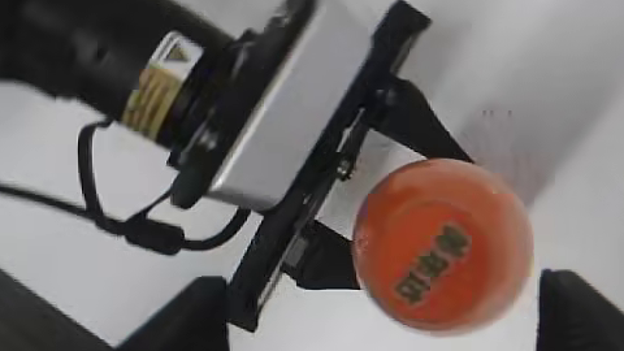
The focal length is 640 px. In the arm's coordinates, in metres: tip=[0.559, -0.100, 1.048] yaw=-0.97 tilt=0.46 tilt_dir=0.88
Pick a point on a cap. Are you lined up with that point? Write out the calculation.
Cap: at (443, 243)
Where the gripper would land: (403, 296)
Gap right in the image ≈ 0.010 m
Gap up in the image ≈ 0.013 m
Image right, in the arm's axes = (cos(yaw), sin(yaw)) = (cos(-0.97), sin(-0.97)) = (0.565, -0.825)
Image up, in the arm's axes = (-sin(yaw), cos(yaw)) = (0.825, 0.565)
Move = gap right × image right + gap up × image up = 0.010 × (0.565, -0.825) + 0.013 × (0.825, 0.565) = (0.016, -0.001) m
New position = tip + move = (0.559, -0.100) + (0.016, -0.001) = (0.575, -0.101) m
Length of the move = √(0.016² + (-0.001)²) = 0.016 m
Lined up (within 0.02 m)? 0.016 < 0.02, so yes
